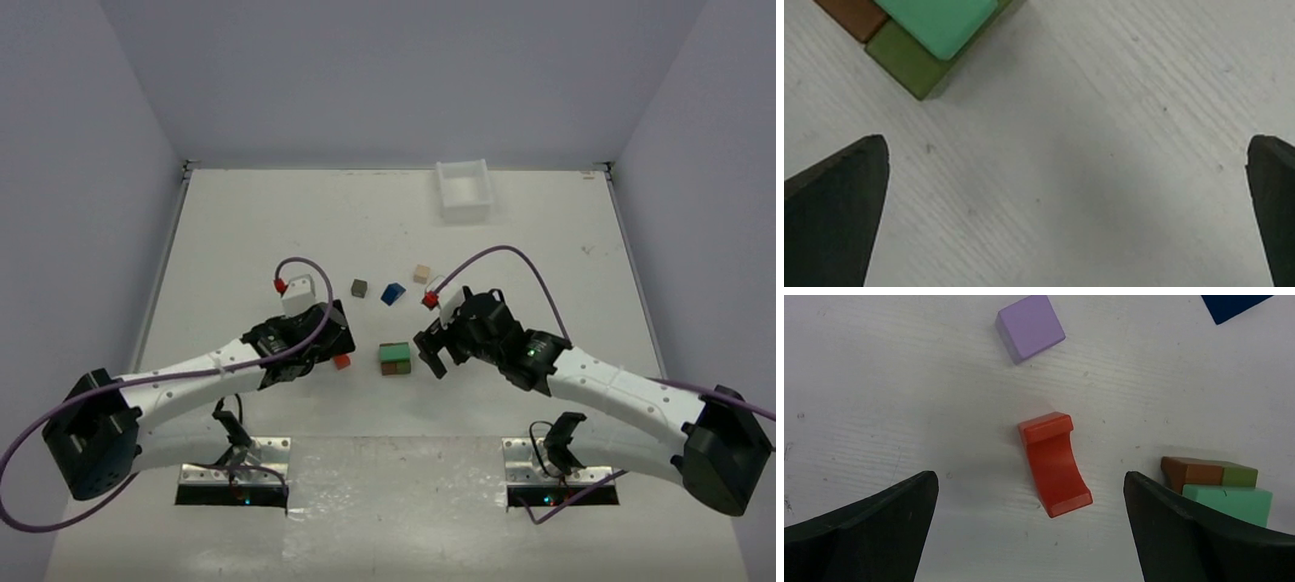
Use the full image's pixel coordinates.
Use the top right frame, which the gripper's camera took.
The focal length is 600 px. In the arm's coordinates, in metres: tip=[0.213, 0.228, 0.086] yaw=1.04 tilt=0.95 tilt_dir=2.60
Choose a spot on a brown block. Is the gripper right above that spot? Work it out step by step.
Brown block: at (842, 2)
Going straight down, the gripper lands at: (1069, 125)
Error right in the image: about -0.085 m
Error up in the image: about 0.046 m
Image right, in the arm's axes = (cos(yaw), sin(yaw)) = (cos(1.04), sin(1.04)) = (0.506, 0.862)
Image up, in the arm's axes = (-sin(yaw), cos(yaw)) = (-0.862, 0.506)
Move = error right * image right + error up * image up = -0.085 * (0.506, 0.862) + 0.046 * (-0.862, 0.506) = (-0.083, -0.050) m
Target = tip + move = (0.213, 0.228) + (-0.083, -0.050) = (0.130, 0.178) m
Distance to move = sqrt((-0.083)^2 + (-0.050)^2) = 0.097 m
Lined up (within 0.02 m)? 0.097 >= 0.02, so no
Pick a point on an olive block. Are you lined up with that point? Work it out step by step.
Olive block: at (914, 69)
Going straight down, the gripper lands at: (1069, 125)
Error right in the image: about -0.058 m
Error up in the image: about 0.022 m
Image right, in the arm's axes = (cos(yaw), sin(yaw)) = (cos(1.04), sin(1.04)) = (0.506, 0.862)
Image up, in the arm's axes = (-sin(yaw), cos(yaw)) = (-0.862, 0.506)
Move = error right * image right + error up * image up = -0.058 * (0.506, 0.862) + 0.022 * (-0.862, 0.506) = (-0.048, -0.039) m
Target = tip + move = (0.213, 0.228) + (-0.048, -0.039) = (0.165, 0.189) m
Distance to move = sqrt((-0.048)^2 + (-0.039)^2) = 0.062 m
Lined up (within 0.02 m)? 0.062 >= 0.02, so no
